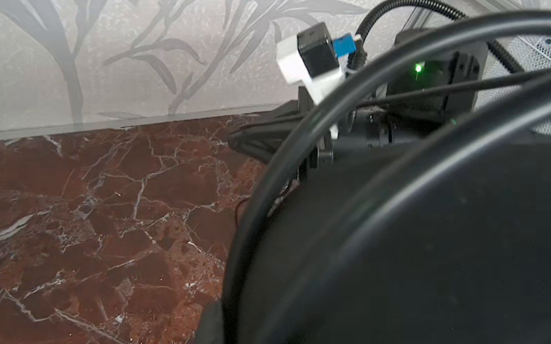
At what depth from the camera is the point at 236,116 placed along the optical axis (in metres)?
0.84

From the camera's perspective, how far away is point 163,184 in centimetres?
66.6

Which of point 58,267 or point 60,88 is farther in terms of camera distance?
point 60,88

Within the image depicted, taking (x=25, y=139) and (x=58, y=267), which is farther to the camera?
(x=25, y=139)

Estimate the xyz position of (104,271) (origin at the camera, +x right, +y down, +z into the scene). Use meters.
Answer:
(-0.273, 0.145, 0.546)

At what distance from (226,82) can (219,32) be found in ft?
0.44

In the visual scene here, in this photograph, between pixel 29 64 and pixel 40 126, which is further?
pixel 40 126

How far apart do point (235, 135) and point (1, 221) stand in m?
0.45

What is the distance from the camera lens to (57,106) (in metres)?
0.65

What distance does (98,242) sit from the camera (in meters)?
0.57

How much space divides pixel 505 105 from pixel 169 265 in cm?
59.0

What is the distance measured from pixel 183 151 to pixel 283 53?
49.2 centimetres

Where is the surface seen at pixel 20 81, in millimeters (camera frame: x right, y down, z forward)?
(-471, -155, 579)

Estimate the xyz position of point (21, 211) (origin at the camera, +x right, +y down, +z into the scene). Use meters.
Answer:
(-0.427, 0.063, 0.551)

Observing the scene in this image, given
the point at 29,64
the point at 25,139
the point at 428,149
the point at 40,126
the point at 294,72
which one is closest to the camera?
the point at 428,149

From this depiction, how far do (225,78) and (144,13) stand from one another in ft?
0.81

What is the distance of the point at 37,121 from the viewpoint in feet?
2.15

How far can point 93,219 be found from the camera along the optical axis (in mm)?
584

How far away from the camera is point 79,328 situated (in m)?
0.49

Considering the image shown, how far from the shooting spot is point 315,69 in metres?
0.29

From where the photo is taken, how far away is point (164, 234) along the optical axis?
61.3 centimetres

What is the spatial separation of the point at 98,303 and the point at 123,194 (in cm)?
18.1

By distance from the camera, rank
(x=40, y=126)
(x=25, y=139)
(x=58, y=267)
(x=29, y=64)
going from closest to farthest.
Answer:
(x=58, y=267)
(x=29, y=64)
(x=25, y=139)
(x=40, y=126)
